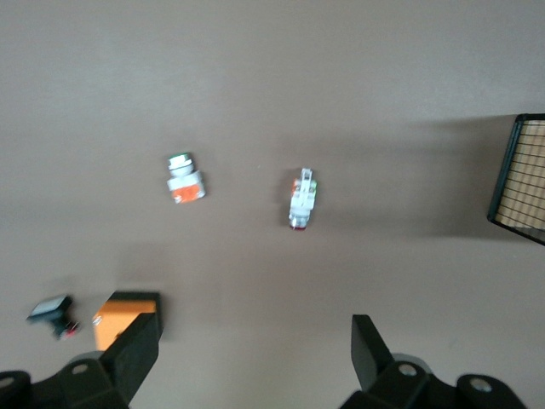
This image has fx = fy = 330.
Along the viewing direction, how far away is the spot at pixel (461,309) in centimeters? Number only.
54.1
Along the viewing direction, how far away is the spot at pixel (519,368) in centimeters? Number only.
58.0
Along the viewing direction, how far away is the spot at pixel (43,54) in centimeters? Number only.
40.7
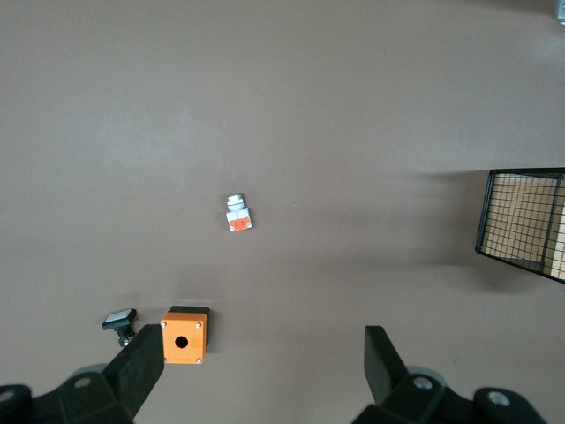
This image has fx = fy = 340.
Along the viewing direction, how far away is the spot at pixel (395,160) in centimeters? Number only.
61.9
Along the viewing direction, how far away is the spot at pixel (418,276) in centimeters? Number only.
64.7
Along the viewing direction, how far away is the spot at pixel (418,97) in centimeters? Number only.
60.8
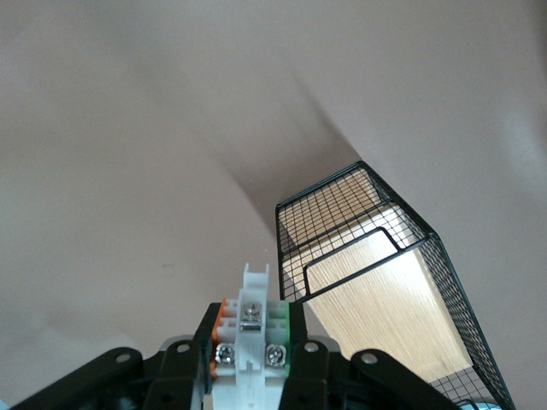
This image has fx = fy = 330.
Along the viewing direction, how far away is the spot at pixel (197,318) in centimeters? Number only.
62.7
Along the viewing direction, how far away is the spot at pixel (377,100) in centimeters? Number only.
48.1
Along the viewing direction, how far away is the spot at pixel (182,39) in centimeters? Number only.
44.7
